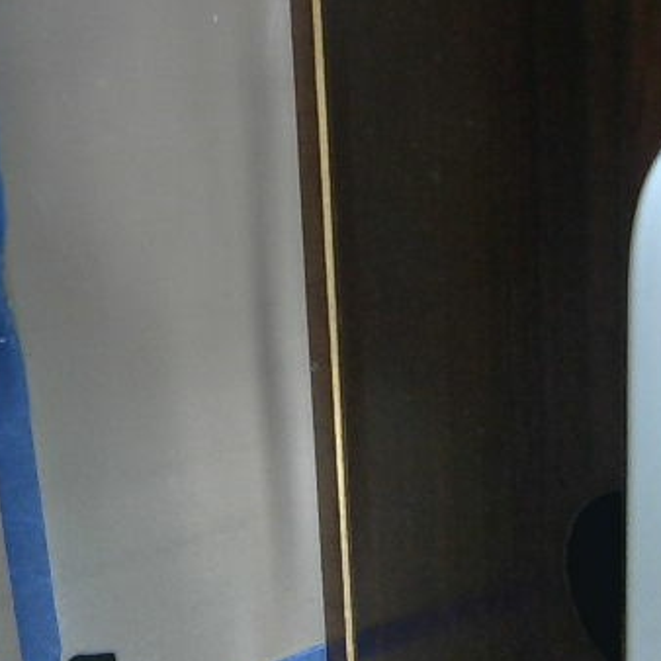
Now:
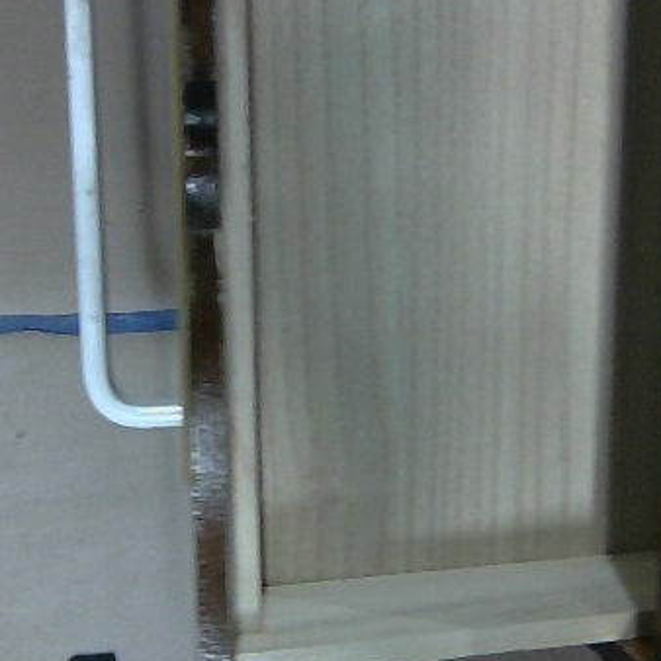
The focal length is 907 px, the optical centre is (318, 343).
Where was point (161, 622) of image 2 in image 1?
out of view
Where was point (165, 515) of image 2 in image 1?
out of view
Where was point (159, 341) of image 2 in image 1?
out of view
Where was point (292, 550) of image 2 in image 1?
out of view
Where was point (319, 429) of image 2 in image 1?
out of view
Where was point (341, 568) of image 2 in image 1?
out of view
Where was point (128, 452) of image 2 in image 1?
out of view
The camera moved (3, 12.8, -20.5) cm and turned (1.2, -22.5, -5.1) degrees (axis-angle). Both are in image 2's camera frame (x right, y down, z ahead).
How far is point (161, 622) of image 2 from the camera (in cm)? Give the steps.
In image 1: out of view, so can't triangulate
Depth ≈ 45.5 cm
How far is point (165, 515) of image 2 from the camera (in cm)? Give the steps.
In image 1: out of view, so can't triangulate
Depth ≈ 44.9 cm
